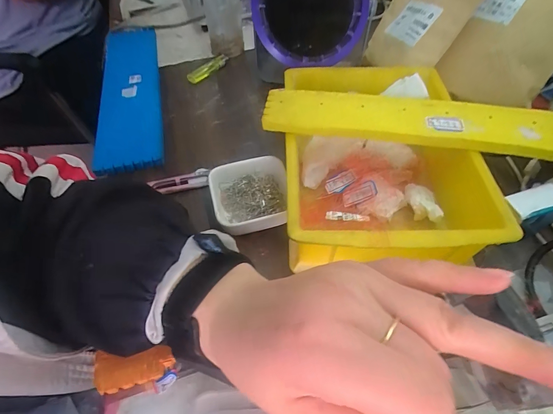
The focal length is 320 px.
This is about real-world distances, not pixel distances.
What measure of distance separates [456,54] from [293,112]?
0.223 meters

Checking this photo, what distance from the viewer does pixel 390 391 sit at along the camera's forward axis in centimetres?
10.8

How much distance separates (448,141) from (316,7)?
0.293m

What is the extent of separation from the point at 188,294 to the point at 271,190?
7.27 inches

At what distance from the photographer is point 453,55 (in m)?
0.380

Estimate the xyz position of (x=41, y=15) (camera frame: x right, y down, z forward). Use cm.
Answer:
(-47.5, -38.9, 65.1)

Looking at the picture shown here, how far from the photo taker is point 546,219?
0.979 ft

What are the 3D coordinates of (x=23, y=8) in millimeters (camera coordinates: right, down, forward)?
(-517, -407, 657)

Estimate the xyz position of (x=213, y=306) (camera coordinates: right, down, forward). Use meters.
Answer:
(-0.036, 0.056, 0.182)

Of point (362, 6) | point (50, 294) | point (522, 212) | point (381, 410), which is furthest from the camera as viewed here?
point (362, 6)

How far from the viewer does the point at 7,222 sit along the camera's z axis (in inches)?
9.10

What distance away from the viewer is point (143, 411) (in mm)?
241

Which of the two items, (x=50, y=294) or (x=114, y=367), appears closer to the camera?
(x=50, y=294)

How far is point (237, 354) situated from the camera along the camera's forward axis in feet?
0.492

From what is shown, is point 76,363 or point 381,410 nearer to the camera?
point 381,410

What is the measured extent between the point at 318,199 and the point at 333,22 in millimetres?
318

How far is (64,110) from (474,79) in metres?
0.792

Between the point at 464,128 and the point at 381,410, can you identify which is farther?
the point at 464,128

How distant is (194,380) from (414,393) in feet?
0.648

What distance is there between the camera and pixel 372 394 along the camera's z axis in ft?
0.356

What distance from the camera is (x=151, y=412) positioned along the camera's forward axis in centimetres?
24.0

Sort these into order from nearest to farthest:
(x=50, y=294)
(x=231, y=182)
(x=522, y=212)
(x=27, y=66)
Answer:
(x=50, y=294) < (x=522, y=212) < (x=231, y=182) < (x=27, y=66)

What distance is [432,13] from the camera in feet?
1.287
